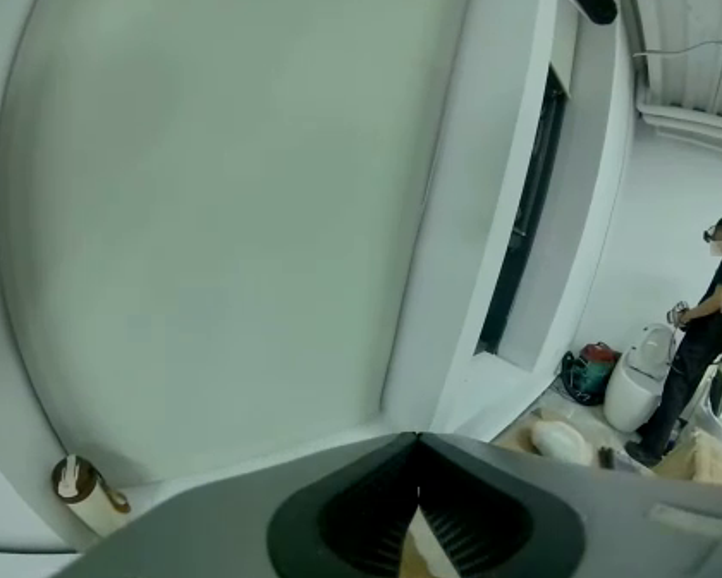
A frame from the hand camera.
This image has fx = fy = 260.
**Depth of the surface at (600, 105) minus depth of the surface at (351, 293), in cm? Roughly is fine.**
I'd say 19cm.

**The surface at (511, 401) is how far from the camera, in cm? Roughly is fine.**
The surface at (511, 401) sits about 99cm away.

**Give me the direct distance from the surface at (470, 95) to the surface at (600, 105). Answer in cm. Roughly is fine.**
It comes to 99cm.

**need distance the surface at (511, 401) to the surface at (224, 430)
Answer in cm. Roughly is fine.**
Best guess: 113cm.

